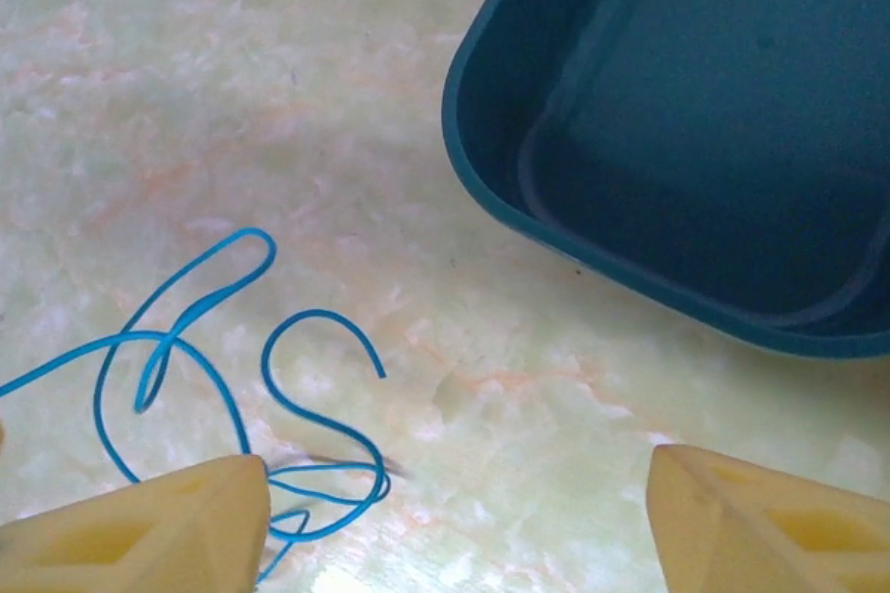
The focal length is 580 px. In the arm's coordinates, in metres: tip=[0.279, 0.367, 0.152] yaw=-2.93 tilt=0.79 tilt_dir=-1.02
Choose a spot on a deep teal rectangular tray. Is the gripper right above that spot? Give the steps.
Deep teal rectangular tray: pixel (682, 95)
Spot straight below the gripper: (572, 450)
Offset right in the image ~ 0.057 m
Offset up in the image ~ 0.135 m
Image right, in the arm's axes = (cos(yaw), sin(yaw)) = (cos(-2.93), sin(-2.93)) = (-0.978, -0.210)
Image up, in the arm's axes = (-sin(yaw), cos(yaw)) = (0.210, -0.978)
Move = offset right * image right + offset up * image up = 0.057 * (-0.978, -0.210) + 0.135 * (0.210, -0.978) = (-0.027, -0.144) m
Target = tip + move = (0.279, 0.367) + (-0.027, -0.144) = (0.252, 0.223) m
Length of the move = sqrt((-0.027)**2 + (-0.144)**2) = 0.147 m
Lined up (within 0.02 m)? 0.147 >= 0.02, so no
